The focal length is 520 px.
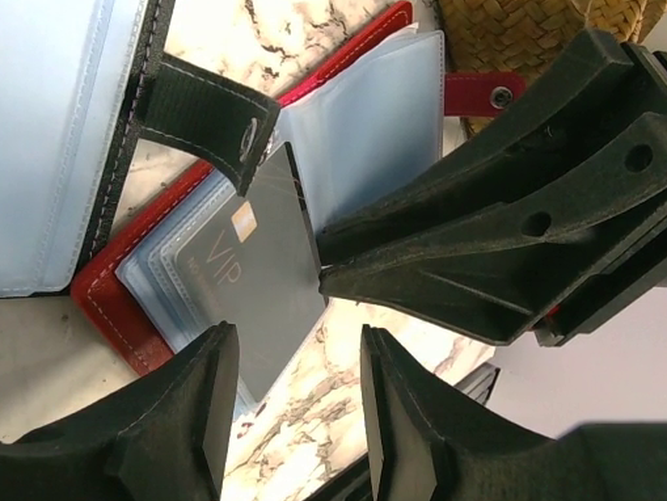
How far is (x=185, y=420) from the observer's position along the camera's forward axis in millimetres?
96

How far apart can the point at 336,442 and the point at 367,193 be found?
185 millimetres

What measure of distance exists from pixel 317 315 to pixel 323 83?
9.1 centimetres

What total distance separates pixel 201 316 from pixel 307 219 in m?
0.05

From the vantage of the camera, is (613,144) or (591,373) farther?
(591,373)

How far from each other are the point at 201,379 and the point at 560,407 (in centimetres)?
68.1

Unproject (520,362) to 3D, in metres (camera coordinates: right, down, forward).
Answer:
(0.257, 0.154, 0.704)

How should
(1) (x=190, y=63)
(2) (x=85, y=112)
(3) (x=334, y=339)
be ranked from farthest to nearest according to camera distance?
(3) (x=334, y=339) > (1) (x=190, y=63) > (2) (x=85, y=112)

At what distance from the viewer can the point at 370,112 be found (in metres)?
0.19

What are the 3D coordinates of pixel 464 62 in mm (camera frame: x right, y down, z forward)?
(61, -88, 244)

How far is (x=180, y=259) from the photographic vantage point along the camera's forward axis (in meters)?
0.14

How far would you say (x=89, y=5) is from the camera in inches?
3.91

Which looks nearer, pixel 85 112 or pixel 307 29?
pixel 85 112

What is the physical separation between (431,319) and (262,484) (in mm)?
131

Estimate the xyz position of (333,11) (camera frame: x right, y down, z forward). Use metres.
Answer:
(0.000, -0.079, 0.172)

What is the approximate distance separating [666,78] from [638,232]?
0.163 feet

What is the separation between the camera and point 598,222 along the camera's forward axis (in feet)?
0.48

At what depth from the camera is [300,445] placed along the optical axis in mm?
278

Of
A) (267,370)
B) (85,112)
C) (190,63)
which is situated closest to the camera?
(85,112)

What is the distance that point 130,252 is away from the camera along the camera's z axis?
0.13 meters

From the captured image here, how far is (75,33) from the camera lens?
0.325 feet

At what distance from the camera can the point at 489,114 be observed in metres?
0.23

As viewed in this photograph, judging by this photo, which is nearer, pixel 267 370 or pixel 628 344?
pixel 267 370
